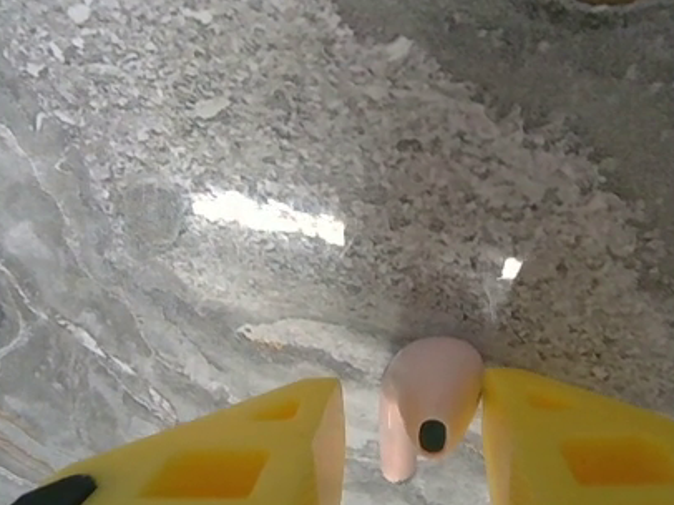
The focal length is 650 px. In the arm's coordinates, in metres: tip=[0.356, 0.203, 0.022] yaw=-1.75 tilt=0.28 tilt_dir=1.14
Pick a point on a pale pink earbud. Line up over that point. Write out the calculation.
Pale pink earbud: pixel (430, 381)
Where the gripper would land: (412, 402)
Offset right in the picture ≈ 0.002 m
Offset up in the picture ≈ 0.004 m
Picture right, in the arm's axes = (cos(yaw), sin(yaw)) = (cos(-1.75), sin(-1.75)) = (-0.178, -0.984)
Picture up, in the arm's axes = (-sin(yaw), cos(yaw)) = (0.984, -0.178)
Move = offset right × picture right + offset up × picture up = 0.002 × (-0.178, -0.984) + 0.004 × (0.984, -0.178) = (0.004, -0.003) m
New position = tip + move = (0.356, 0.203) + (0.004, -0.003) = (0.360, 0.200) m
Distance to move = √(0.004² + (-0.003)²) = 0.005 m
Lined up before moving (within 0.02 m)? 0.005 < 0.02, so yes
